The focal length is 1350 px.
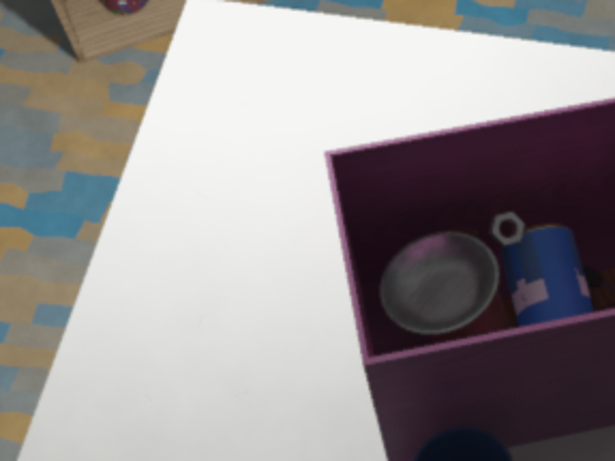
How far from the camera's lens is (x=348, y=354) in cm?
126.6

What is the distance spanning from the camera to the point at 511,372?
1061 millimetres

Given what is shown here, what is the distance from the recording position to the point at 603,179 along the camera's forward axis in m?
1.202

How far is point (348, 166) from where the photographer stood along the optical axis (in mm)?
1134

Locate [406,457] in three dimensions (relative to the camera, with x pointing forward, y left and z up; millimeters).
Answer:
(1175, -85, -199)

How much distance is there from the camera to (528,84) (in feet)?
4.596

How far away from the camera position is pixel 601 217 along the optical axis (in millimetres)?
1258

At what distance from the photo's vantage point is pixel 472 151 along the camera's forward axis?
1139 mm

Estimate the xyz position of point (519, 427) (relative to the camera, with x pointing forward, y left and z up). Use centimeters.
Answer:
(115.8, -18.3, -17.2)

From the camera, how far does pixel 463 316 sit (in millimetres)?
1110

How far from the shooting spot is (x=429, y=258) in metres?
1.151
